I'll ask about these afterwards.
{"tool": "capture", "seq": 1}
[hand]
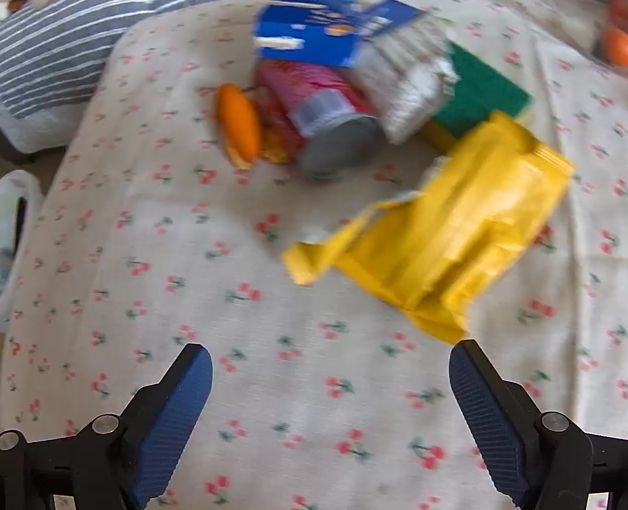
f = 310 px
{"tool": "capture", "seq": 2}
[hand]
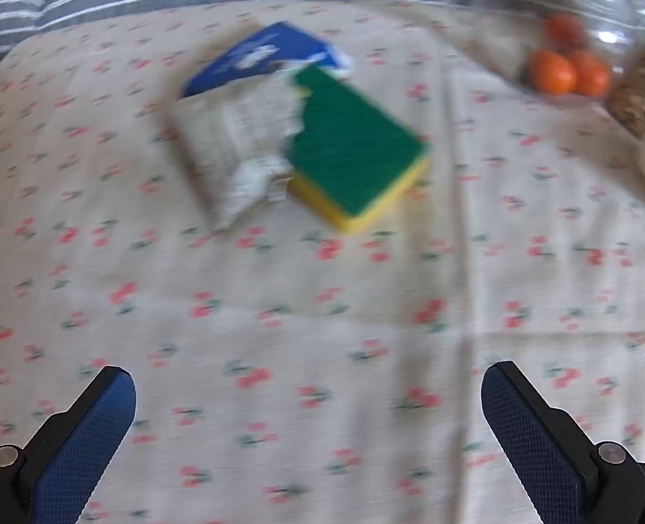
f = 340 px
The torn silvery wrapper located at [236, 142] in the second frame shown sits 18cm from the camera.
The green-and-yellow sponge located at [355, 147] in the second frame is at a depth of 19cm.
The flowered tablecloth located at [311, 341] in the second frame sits 19cm from the camera.
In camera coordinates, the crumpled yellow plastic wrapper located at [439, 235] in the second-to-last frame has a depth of 16cm.
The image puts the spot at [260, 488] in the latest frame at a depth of 16cm.
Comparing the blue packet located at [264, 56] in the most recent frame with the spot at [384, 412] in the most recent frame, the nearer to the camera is the spot at [384, 412] in the most recent frame.
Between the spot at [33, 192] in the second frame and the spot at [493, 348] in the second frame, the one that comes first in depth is the spot at [493, 348] in the second frame.
